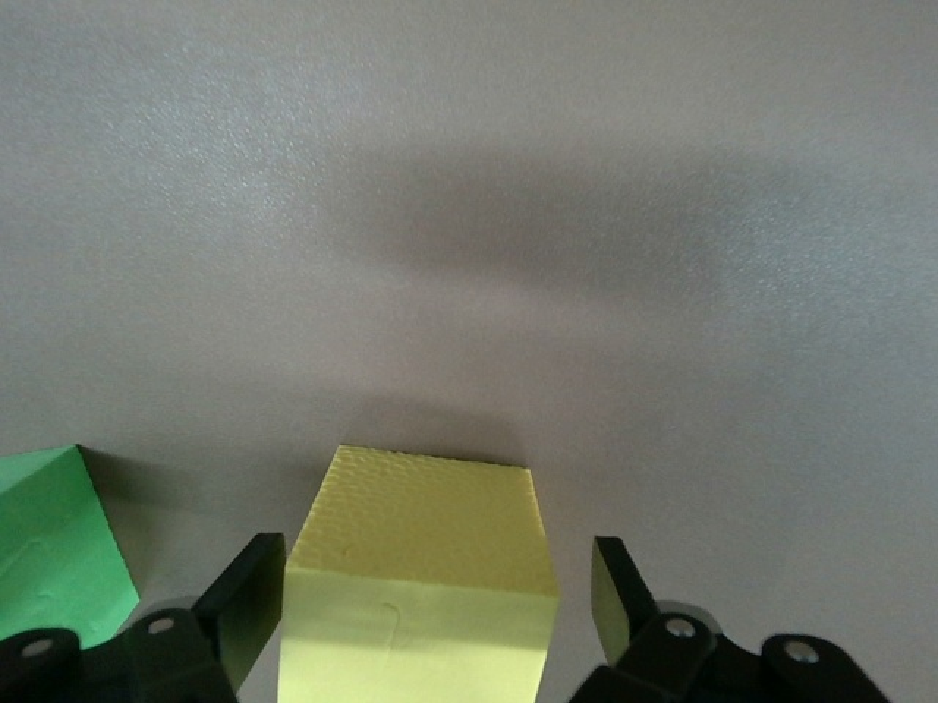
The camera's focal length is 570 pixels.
**If a sheet were pulled sideways across the picture so it covered the yellow block at x=418, y=577 before the green block at x=57, y=545, which side would it come from, right or left? Format: JSON**
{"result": "right"}

**Someone behind the camera is looking at the yellow block at x=418, y=577. Which way should they turn their head to see the green block at x=57, y=545, left or right? Format: JSON**
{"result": "left"}

